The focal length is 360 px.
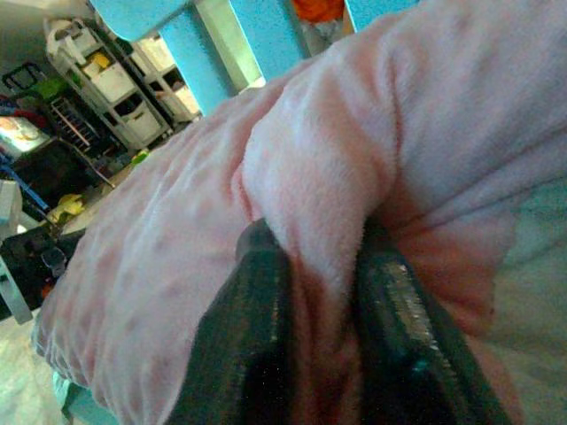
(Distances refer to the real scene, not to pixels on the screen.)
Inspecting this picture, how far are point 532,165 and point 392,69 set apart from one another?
0.135 ft

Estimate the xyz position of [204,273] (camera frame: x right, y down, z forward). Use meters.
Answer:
(-0.024, 0.019, 0.109)

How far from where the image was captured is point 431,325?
60mm

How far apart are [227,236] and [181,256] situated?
20mm

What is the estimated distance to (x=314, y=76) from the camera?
113 millimetres

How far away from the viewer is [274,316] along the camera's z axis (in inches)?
2.41

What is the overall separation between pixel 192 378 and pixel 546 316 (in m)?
0.08

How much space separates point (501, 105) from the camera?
76mm

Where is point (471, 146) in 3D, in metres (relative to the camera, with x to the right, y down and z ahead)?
(0.045, -0.015, 0.085)

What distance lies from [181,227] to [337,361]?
0.252 feet

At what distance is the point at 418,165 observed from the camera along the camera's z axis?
0.295ft

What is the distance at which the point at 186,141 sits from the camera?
0.19 m

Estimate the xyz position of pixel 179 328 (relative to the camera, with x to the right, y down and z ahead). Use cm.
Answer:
(-3.0, 3.3, 10.3)

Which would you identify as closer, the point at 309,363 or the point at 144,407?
the point at 309,363

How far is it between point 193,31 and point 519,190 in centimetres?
33.7

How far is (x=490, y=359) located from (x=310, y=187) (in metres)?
0.06

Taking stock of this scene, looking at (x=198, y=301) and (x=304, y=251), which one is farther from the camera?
(x=198, y=301)

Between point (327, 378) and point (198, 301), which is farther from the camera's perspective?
point (198, 301)

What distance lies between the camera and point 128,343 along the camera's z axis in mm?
108

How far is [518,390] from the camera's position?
8.0cm

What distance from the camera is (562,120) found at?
0.07m
